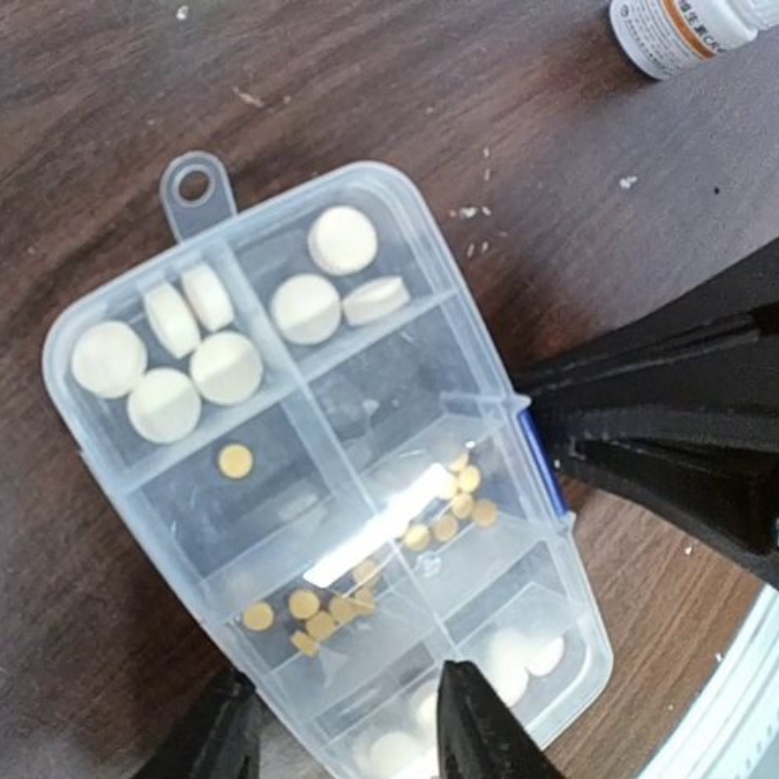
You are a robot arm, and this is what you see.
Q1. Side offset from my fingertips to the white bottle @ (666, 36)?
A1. Right by 3.8 inches

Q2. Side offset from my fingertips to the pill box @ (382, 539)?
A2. Right by 0.2 inches

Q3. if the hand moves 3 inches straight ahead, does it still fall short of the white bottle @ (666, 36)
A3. Yep

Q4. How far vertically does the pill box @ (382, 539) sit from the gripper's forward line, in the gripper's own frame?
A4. Up by 1.0 inches

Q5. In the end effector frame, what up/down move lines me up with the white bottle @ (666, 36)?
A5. Up by 5.5 inches

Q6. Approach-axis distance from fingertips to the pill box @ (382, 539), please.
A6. Roughly 0.5 inches

